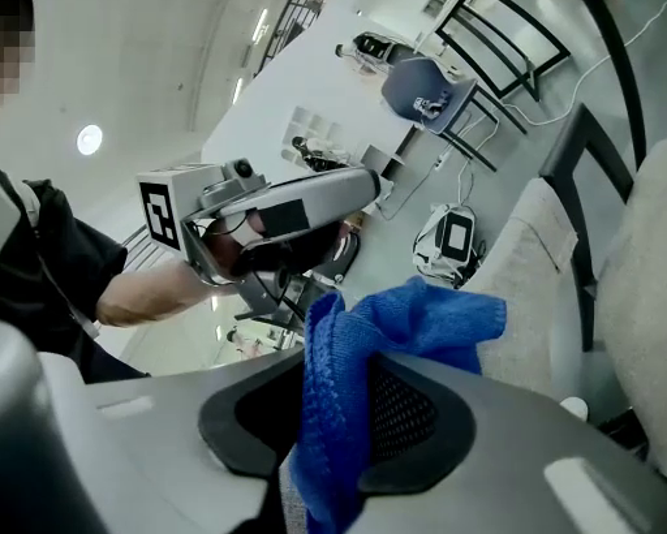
Next: the blue cloth at (x=370, y=334) or the spot at pixel (x=435, y=177), which is closer to the camera? The blue cloth at (x=370, y=334)
Checking: how far is the spot at pixel (x=341, y=115) from my camera right now? 253.8 centimetres
What's the spatial distance between the spot at pixel (x=267, y=102) and the blue cloth at (x=370, y=334)? 387.4 centimetres
Is the spot at pixel (x=206, y=348) farther from the camera than the spot at pixel (x=267, y=102), or is it the other way around? The spot at pixel (x=206, y=348)
Estimate the camera's range to the spot at pixel (x=351, y=377). 9.6 centimetres
Depth ordering question: the spot at pixel (x=491, y=229) in front of the spot at pixel (x=353, y=341) relative to the camera? Write 1 for yes and 0 for no. 0
